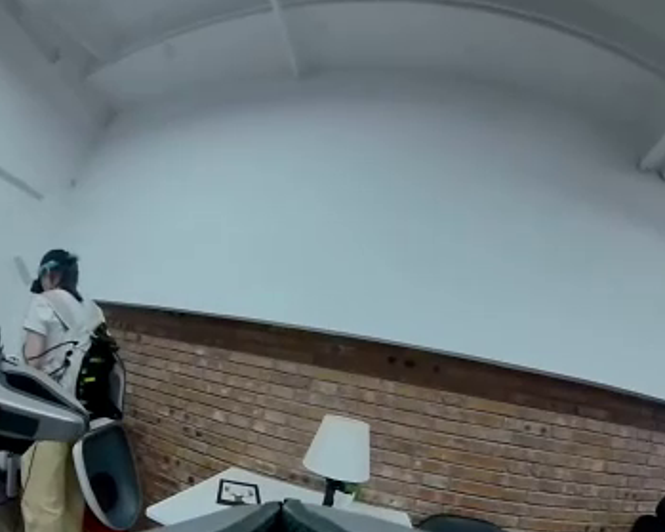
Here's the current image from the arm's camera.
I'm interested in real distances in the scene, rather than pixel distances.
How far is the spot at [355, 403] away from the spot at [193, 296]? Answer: 35.0in
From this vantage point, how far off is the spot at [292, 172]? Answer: 58.0in
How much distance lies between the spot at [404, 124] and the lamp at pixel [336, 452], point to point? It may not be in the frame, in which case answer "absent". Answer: 61.3in
